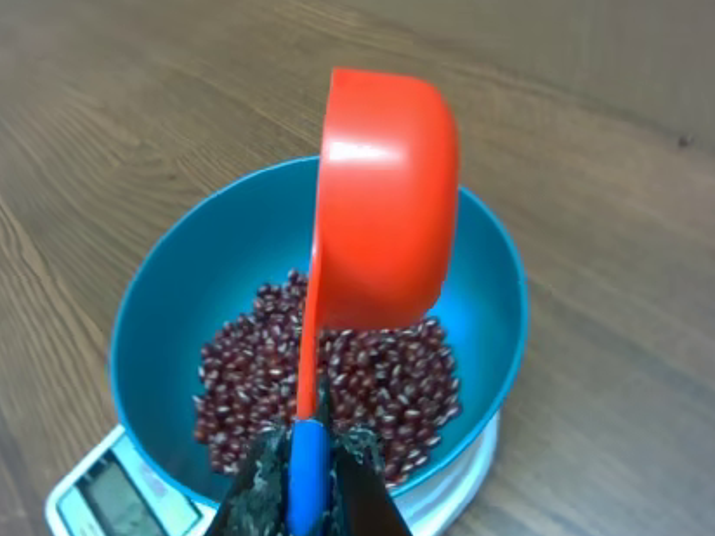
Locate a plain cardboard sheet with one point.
Not in the image.

